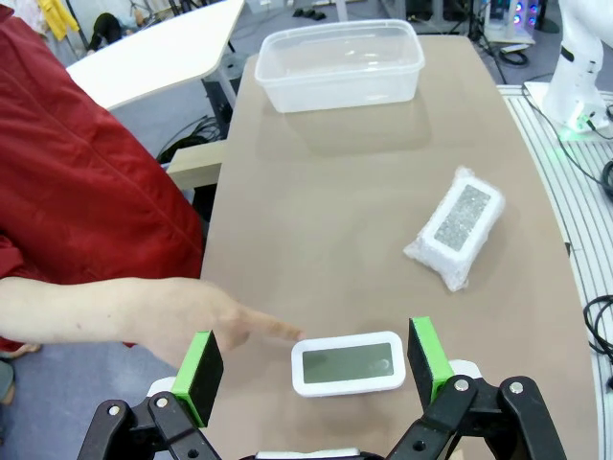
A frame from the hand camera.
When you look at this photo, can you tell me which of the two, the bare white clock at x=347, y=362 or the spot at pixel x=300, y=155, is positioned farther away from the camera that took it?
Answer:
The spot at pixel x=300, y=155
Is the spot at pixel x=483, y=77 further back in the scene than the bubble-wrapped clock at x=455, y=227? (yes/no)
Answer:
Yes
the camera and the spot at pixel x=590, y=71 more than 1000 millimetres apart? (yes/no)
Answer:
No
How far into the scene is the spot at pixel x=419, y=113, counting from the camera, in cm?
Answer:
About 64.0 centimetres
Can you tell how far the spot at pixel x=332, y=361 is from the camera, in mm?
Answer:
About 403 millimetres
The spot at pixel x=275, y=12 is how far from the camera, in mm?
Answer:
About 2864 millimetres
